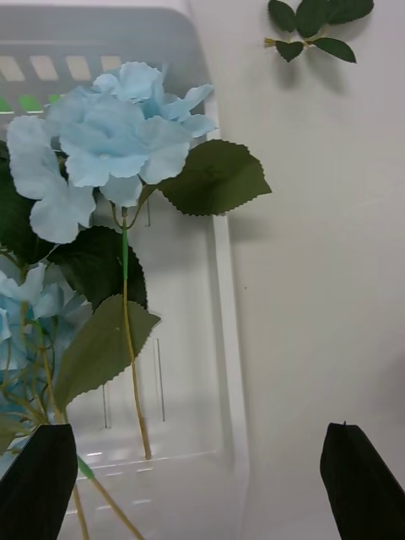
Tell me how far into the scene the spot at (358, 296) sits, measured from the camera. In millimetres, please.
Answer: 337 millimetres
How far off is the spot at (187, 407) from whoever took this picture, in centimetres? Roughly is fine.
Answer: 30 centimetres
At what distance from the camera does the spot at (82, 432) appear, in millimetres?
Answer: 289 millimetres
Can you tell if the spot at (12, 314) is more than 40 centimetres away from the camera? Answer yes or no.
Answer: no
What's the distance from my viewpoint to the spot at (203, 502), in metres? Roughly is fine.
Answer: 0.30 metres
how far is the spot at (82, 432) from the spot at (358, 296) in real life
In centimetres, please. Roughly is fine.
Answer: 29 centimetres
